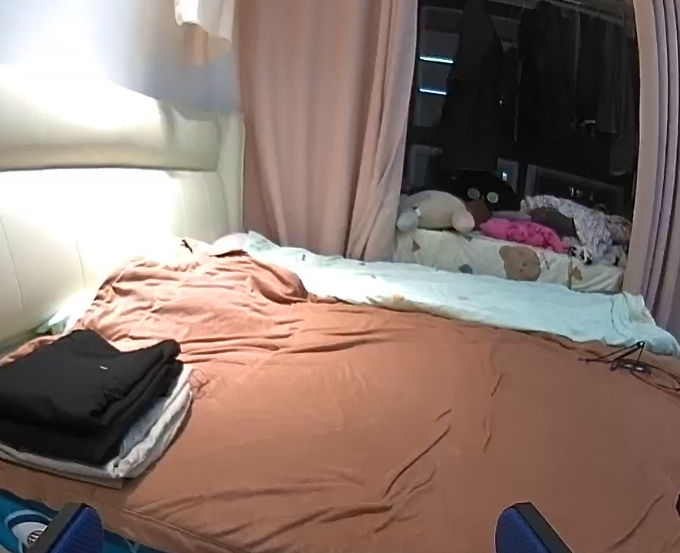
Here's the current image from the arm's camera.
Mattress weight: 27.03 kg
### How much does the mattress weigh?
27.03 kg

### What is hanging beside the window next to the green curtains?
The curtains are pink, not green.

### Measure how far point x=320, y=203 and the cream headboard at x=45, y=195 are from each other. Give it in cm. Digits only.
132

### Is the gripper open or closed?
The gripper is open, with its two tips wide apart.

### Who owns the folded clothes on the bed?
Can't tell from the photo.

